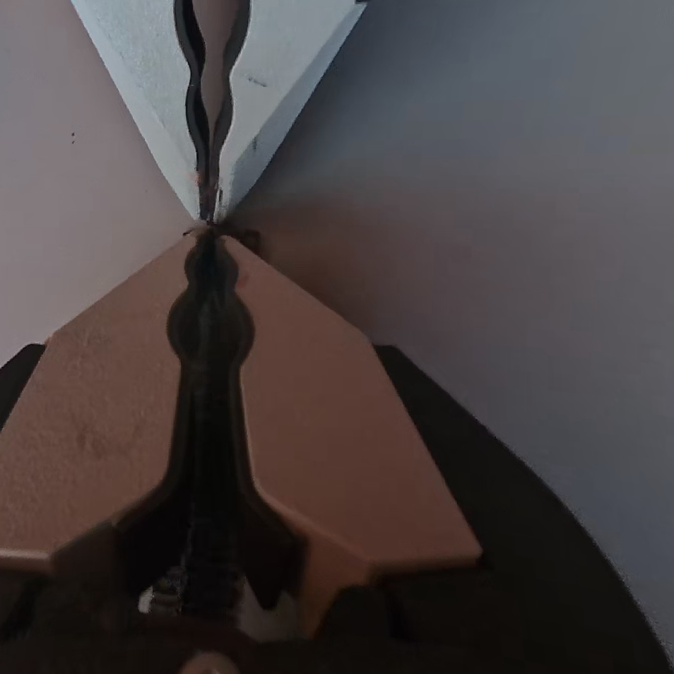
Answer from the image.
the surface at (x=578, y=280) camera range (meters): 0.174
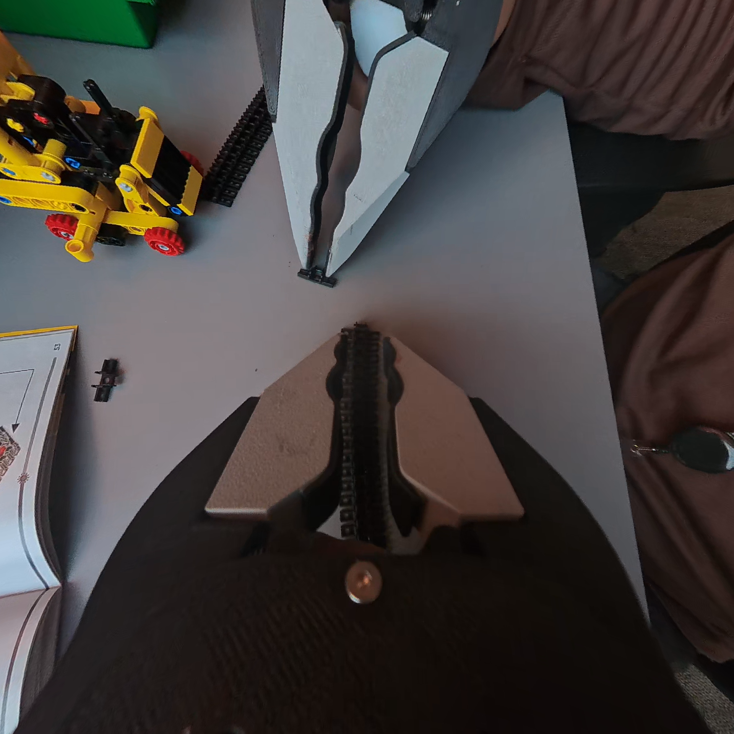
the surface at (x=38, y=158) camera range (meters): 0.131
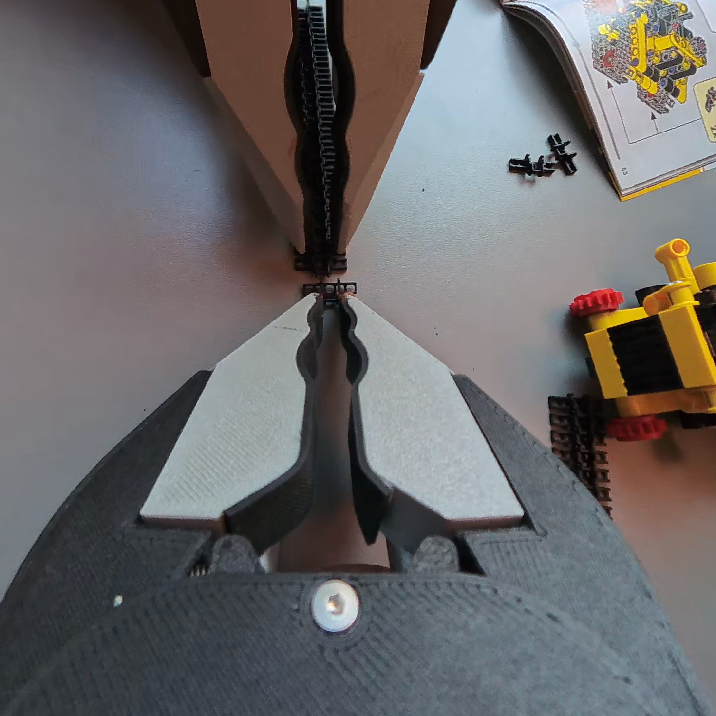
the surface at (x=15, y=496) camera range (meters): 0.124
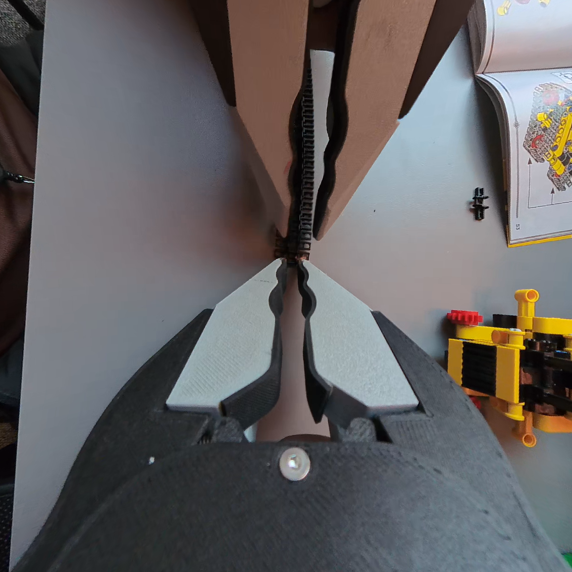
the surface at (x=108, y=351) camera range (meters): 0.146
